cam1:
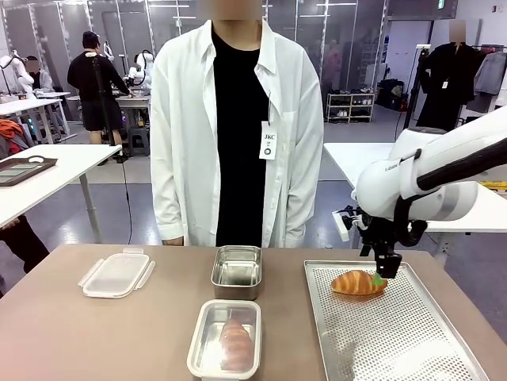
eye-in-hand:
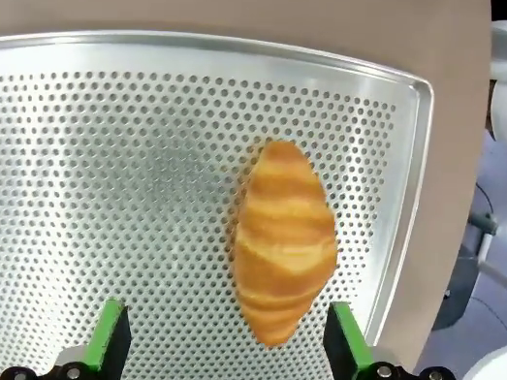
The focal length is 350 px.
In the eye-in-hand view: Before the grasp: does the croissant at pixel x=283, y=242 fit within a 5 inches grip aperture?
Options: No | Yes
Yes
